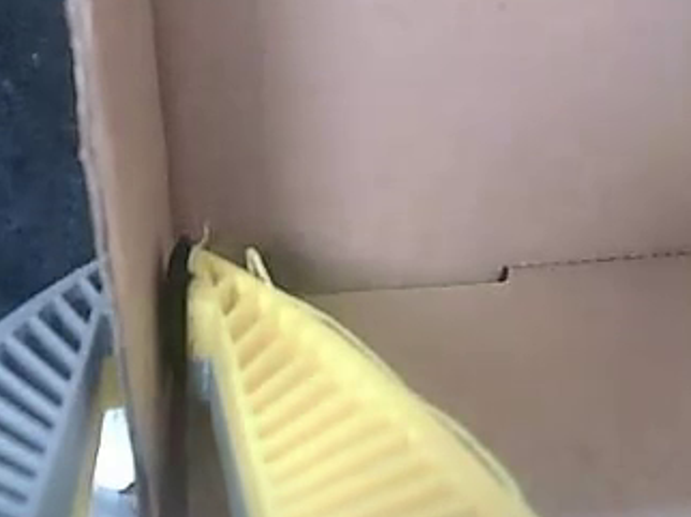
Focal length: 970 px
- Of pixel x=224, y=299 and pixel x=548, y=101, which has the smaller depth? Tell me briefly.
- Looking at pixel x=224, y=299 and pixel x=548, y=101, what sits nearer the lens is pixel x=224, y=299.
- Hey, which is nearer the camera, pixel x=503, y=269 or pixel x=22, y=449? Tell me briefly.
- Looking at pixel x=503, y=269 and pixel x=22, y=449, the camera sits closer to pixel x=22, y=449.
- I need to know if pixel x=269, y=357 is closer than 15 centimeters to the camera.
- yes
